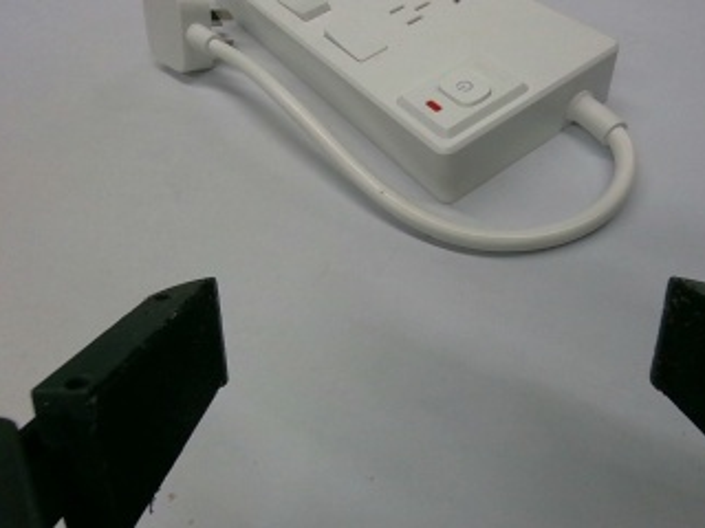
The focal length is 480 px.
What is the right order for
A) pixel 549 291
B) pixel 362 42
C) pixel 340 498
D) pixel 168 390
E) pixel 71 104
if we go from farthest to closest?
pixel 71 104
pixel 362 42
pixel 549 291
pixel 340 498
pixel 168 390

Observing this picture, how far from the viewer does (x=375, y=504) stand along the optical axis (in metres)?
0.12

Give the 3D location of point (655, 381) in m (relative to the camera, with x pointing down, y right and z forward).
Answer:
(0.023, 0.058, 0.087)

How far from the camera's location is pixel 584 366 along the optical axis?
0.13 meters

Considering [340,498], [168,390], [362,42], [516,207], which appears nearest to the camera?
[168,390]

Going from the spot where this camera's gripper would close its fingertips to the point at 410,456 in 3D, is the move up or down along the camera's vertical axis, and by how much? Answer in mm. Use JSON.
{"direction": "down", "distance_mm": 44}

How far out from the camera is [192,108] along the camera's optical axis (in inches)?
9.20

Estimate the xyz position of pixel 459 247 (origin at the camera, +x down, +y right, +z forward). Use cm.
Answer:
(-0.6, 3.6, 15.9)

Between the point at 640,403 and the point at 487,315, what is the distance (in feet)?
0.15

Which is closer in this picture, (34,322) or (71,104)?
(34,322)

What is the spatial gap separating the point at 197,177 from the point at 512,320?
14.0cm

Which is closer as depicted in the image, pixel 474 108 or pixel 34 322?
pixel 474 108

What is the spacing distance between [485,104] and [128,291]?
0.14 meters

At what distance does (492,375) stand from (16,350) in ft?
0.52

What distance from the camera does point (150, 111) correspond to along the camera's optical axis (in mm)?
239

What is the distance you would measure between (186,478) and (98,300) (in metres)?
0.08

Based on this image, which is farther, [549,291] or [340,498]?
[549,291]

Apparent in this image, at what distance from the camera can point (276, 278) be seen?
0.549 ft

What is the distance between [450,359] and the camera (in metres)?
0.14

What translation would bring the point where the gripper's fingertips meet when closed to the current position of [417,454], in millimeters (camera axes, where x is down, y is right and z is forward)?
(44, -1, 14)

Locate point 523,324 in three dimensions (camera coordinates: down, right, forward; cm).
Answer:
(1.8, 5.1, 13.9)

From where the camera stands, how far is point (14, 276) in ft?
0.63

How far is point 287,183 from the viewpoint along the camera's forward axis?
0.631ft

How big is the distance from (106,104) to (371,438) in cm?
21.7

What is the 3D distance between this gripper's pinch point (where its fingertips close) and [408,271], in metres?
0.05

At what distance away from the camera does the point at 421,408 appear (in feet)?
0.43

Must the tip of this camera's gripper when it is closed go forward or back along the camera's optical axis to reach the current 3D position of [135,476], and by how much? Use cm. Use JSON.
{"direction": "back", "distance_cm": 4.3}
